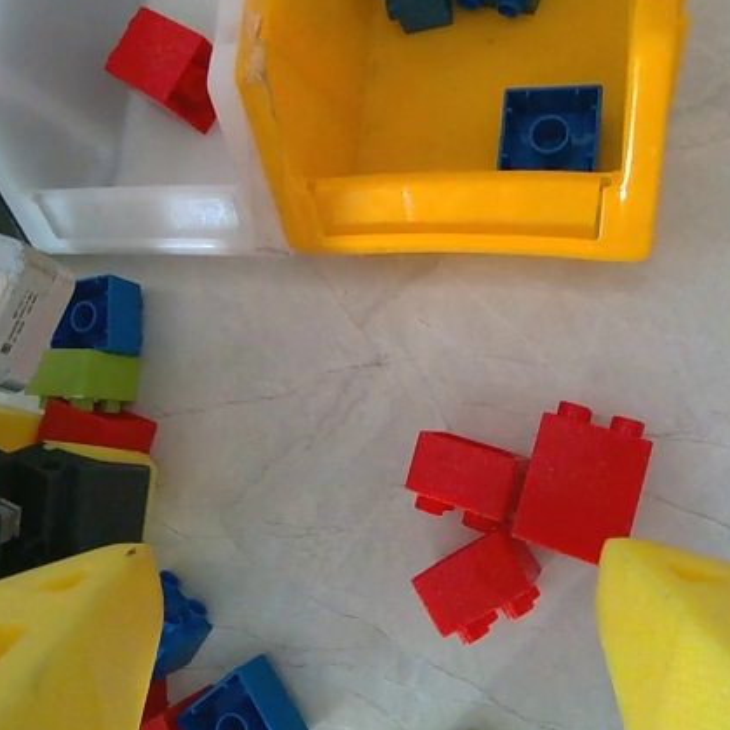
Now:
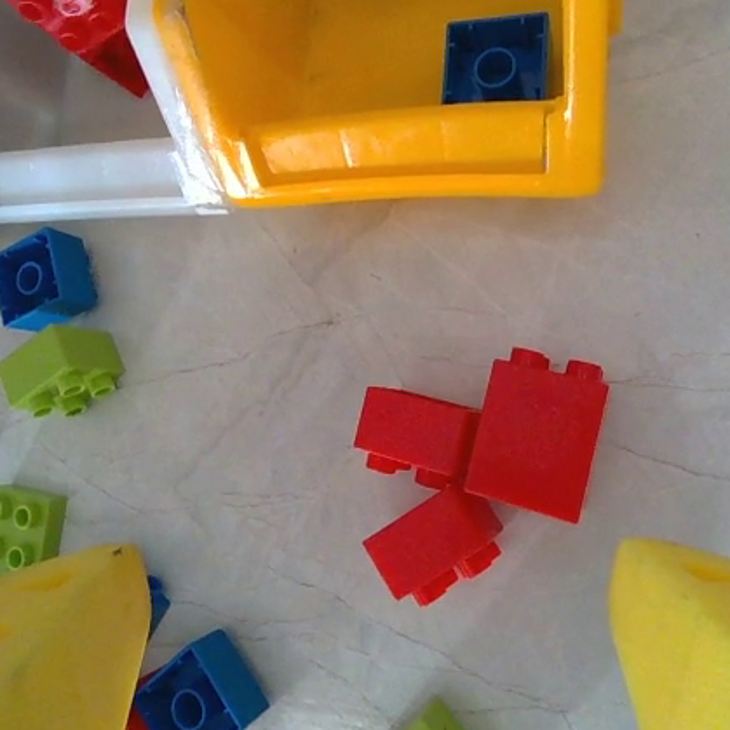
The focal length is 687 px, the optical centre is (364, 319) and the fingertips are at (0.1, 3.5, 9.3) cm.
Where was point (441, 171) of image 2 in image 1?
[497, 231]
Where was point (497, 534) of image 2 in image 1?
[537, 577]
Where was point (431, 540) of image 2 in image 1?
[475, 581]
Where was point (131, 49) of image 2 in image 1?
[210, 105]
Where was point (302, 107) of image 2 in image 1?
[360, 157]
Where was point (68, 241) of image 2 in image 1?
[127, 286]
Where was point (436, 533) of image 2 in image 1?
[481, 574]
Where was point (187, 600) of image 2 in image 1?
[229, 625]
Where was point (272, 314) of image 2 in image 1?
[321, 353]
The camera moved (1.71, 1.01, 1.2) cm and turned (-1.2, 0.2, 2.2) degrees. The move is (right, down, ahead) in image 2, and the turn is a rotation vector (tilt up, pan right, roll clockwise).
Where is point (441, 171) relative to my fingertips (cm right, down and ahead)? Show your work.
Same point in image 1: (497, 231)
Lens distortion: small
Without the rotation = (497, 231) rotated by (1.2, -0.2, -2.2) degrees = (491, 211)
Parallax in x = 491 - 441 = 50 px
Pixels from centre = 491 - 364 = 127 px
Depth = (focal length · move right - pixels from centre · move ahead) / parallax = (687 · 1.71 - 127 · 1.2) / 50 = (1174.77 - 152.4) / 50 = 1022.37 / 50 = 20.4 cm
Right of the camera = (x - centre x) · depth / focal length = (441 - 364) · 20.4 / 687 = 2.3 cm
Down from the camera = (y - centre y) · depth / focal length = (171 - 319) · 20.4 / 687 = -4.4 cm
Offset = (right, down, depth) - fingertips = (2.3, -4.4, 20.4) - (0.1, 3.5, 9.3) = (2.2, -7.9, 11.1) cm
Would closing now pinch that exact spot? no
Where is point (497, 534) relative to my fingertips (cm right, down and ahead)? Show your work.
Same point in image 1: (537, 577)
Lens distortion: small
Without the rotation = (537, 577) rotated by (1.2, -0.2, -2.2) degrees = (543, 554)
Parallax in x = 543 - 497 = 46 px
Pixels from centre = 543 - 364 = 179 px
Depth = (focal length · move right - pixels from centre · move ahead) / parallax = (687 · 1.71 - 179 · 1.2) / 46 = (1174.77 - 214.8) / 46 = 959.97 / 46 = 20.9 cm
Right of the camera = (x - centre x) · depth / focal length = (497 - 364) · 20.9 / 687 = 4.0 cm
Down from the camera = (y - centre y) · depth / focal length = (534 - 319) · 20.9 / 687 = 6.5 cm
Offset = (right, down, depth) - fingertips = (4.0, 6.5, 20.9) - (0.1, 3.5, 9.3) = (3.9, 3.0, 11.6) cm
Would closing now pinch that exact spot? no
